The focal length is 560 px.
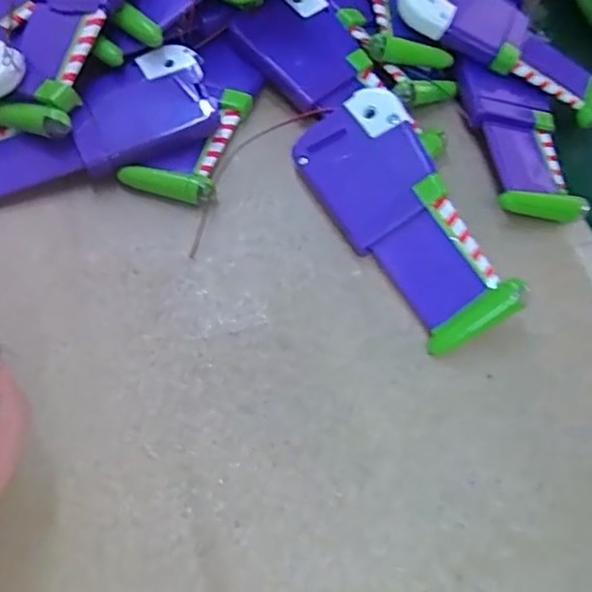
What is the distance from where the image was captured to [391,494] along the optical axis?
0.649 ft

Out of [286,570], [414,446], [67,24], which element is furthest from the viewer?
[67,24]

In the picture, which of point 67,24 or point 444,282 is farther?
point 67,24

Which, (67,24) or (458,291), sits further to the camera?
(67,24)

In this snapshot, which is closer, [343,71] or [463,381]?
[463,381]

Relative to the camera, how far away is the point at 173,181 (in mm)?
248

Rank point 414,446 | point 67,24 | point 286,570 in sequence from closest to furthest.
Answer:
point 286,570 < point 414,446 < point 67,24

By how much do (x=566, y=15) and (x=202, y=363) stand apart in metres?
0.307

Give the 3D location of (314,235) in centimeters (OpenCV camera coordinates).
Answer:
(0.8, -2.7, 25.0)

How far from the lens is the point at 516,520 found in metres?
0.196

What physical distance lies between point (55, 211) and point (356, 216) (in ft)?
0.429

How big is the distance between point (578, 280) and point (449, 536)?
126mm

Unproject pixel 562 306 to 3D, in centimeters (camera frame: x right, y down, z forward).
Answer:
(11.4, 0.4, 24.0)

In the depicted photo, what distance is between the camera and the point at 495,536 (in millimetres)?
193

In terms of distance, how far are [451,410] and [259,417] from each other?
7.3 cm

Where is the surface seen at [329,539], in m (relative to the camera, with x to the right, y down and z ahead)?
(0.011, 0.082, 0.188)

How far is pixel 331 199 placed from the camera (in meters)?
0.247

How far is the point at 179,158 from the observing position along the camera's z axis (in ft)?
0.836

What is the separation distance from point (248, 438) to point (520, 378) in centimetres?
11.0

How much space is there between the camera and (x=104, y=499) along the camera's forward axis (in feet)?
0.615

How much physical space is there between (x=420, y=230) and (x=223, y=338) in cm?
9.3

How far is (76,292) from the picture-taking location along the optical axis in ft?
0.747

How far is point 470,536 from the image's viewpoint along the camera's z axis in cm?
19.3
